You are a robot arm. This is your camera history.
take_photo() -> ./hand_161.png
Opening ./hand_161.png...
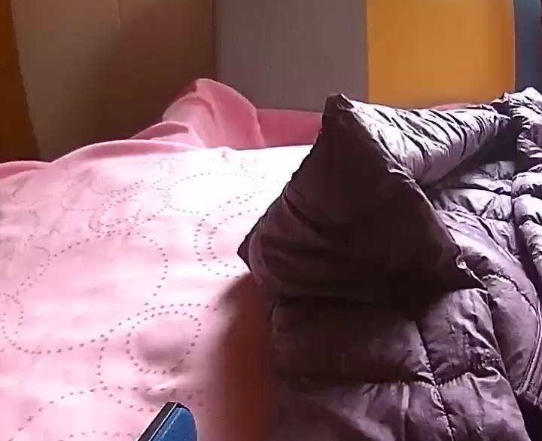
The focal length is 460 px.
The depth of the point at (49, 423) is 247 millimetres.
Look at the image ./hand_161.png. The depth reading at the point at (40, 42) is 1453 millimetres.
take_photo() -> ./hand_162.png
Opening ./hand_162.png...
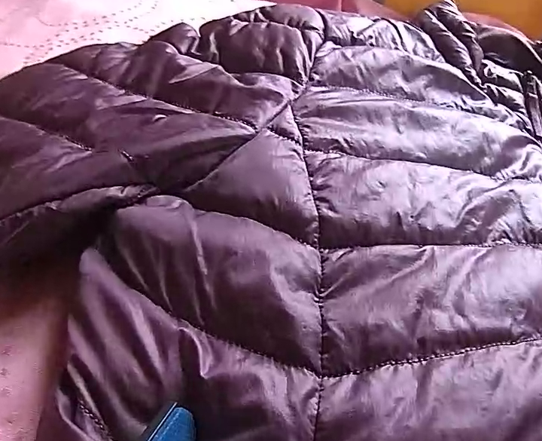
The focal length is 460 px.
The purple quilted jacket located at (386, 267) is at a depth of 152 millimetres.
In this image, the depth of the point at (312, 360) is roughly 124 millimetres.
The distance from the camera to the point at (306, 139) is 201 millimetres.
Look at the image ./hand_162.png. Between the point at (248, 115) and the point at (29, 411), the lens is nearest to the point at (29, 411).
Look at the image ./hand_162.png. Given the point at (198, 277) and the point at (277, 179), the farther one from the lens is the point at (277, 179).
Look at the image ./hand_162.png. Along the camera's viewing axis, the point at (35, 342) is 139 millimetres out.
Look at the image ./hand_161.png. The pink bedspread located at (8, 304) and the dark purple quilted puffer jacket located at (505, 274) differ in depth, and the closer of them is the dark purple quilted puffer jacket.
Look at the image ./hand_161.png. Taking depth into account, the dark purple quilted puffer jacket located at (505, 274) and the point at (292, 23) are 1036 millimetres apart.
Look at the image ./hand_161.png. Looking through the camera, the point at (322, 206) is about 242 millimetres away.
